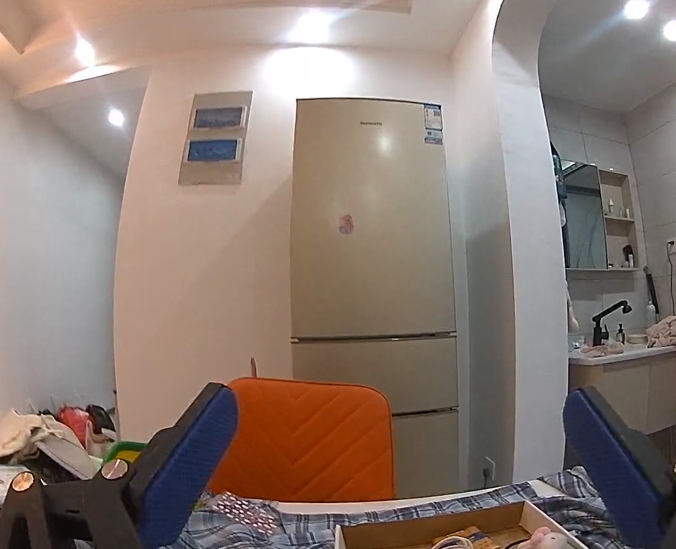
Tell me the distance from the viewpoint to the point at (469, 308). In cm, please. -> 172.0 centimetres
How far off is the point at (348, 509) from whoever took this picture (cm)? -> 50.8 centimetres
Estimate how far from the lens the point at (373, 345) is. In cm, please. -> 117.7 centimetres
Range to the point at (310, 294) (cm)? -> 119.2 centimetres
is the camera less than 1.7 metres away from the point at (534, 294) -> yes
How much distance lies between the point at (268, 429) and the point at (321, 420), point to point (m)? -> 0.106 metres
